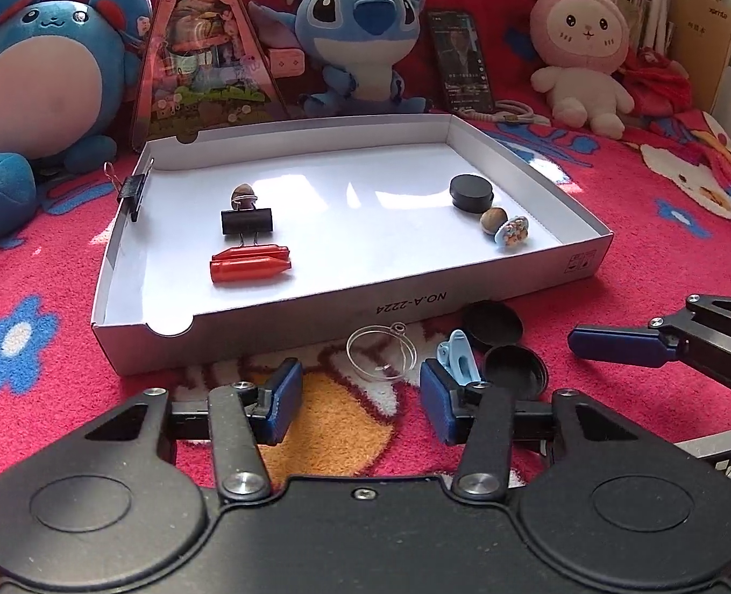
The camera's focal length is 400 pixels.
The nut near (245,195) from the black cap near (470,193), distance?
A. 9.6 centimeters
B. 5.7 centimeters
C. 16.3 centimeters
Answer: C. 16.3 centimeters
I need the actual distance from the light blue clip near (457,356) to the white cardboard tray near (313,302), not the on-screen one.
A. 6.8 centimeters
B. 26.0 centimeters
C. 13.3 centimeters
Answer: A. 6.8 centimeters
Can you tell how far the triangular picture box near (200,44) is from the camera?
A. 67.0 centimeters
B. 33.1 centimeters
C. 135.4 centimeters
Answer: B. 33.1 centimeters
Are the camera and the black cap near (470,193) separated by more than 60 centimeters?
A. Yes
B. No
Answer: B. No
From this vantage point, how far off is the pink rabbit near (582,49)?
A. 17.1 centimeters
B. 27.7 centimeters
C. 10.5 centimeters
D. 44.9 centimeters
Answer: D. 44.9 centimeters
